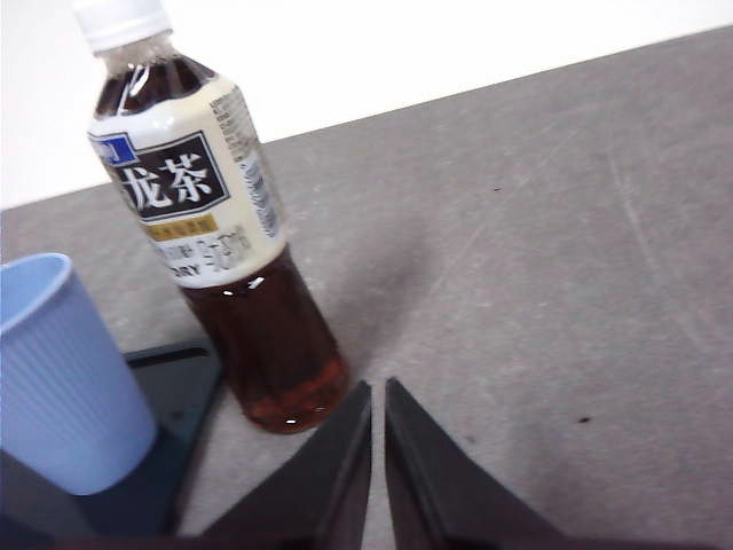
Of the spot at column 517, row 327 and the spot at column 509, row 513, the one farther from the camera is the spot at column 517, row 327.
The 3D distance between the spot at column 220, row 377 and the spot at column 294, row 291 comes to 104 millimeters.
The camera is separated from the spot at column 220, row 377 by 320 millimeters.
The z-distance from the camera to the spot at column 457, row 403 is 261 millimeters.
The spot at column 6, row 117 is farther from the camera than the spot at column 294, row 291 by 413 millimeters.
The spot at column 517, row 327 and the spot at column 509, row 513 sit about 231 millimeters from each other.
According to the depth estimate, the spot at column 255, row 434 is 281 millimeters from the camera.
